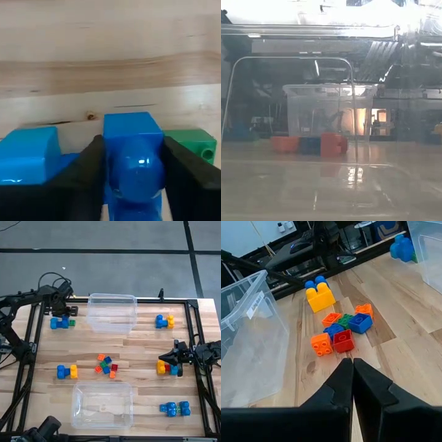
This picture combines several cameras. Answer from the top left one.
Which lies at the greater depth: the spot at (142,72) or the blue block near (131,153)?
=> spot at (142,72)
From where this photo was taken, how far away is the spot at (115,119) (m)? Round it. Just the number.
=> 0.12
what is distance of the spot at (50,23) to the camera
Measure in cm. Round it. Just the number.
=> 12
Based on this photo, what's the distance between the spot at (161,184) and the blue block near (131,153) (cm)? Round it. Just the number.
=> 2
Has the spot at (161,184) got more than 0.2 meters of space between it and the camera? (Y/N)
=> N.
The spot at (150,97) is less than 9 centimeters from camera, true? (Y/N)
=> N.
